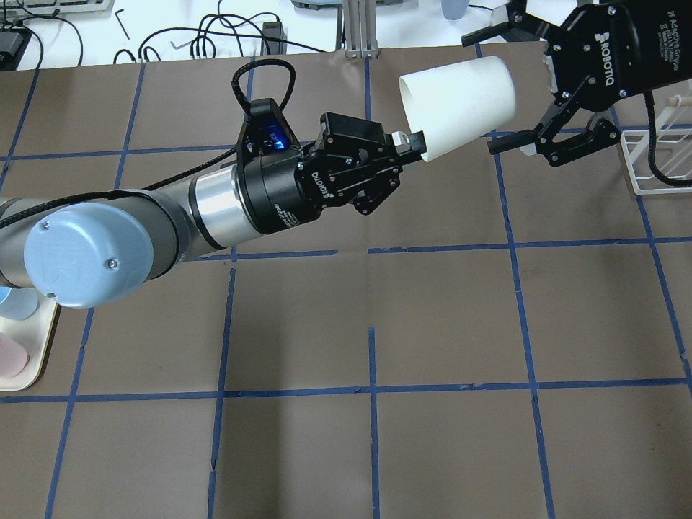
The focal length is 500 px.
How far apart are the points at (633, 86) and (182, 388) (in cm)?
72.6
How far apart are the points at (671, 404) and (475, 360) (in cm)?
29.1
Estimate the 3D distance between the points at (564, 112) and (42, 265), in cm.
41.7
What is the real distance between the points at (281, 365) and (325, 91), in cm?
56.8
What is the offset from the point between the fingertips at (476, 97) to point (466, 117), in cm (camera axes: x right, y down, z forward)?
-1.3, 2.3, -1.9
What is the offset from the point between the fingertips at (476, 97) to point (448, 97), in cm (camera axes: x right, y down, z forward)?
-2.9, 0.8, -2.6
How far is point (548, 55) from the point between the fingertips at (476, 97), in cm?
6.3
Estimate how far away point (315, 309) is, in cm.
84.3
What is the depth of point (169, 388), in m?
0.801
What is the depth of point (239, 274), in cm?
87.7
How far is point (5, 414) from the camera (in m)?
0.800
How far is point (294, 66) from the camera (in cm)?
106.8
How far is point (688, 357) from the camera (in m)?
0.779
